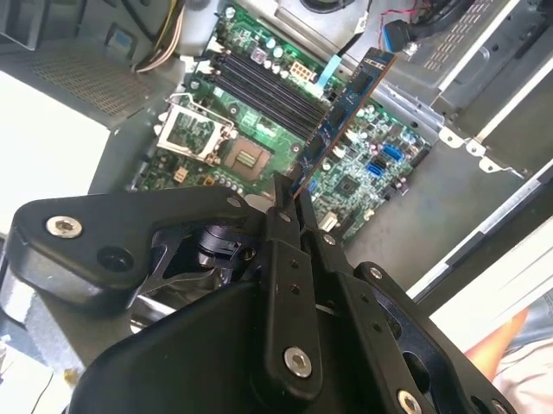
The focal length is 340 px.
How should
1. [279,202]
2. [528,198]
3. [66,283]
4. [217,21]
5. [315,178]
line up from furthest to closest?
[315,178]
[217,21]
[528,198]
[279,202]
[66,283]

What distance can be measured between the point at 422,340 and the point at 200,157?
11.80 inches

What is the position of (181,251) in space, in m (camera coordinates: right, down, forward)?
(-0.029, 0.014, 0.106)

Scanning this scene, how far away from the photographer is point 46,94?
0.650 feet

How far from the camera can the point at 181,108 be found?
31.3 centimetres

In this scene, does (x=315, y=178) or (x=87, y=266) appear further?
(x=315, y=178)

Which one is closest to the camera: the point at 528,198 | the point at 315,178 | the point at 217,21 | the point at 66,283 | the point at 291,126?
the point at 66,283

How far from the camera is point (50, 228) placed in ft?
0.225

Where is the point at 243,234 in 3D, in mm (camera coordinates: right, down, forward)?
(-10, 9, 110)

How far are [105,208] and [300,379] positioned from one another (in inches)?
2.30

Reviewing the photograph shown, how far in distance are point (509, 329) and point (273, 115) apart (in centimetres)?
70.1

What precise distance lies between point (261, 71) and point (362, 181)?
158 millimetres

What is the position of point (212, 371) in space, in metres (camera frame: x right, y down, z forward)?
(-0.011, 0.030, 0.061)

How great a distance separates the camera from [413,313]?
10.4cm

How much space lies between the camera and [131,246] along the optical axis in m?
0.075

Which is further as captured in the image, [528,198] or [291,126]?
[291,126]

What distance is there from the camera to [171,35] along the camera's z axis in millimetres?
310

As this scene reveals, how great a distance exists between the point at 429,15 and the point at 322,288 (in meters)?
0.248

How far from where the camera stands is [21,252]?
6.4 centimetres

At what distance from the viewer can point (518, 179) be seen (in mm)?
223

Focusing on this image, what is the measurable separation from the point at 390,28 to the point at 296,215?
0.222 m

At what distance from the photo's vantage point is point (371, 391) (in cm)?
6.7

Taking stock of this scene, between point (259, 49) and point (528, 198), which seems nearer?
point (528, 198)
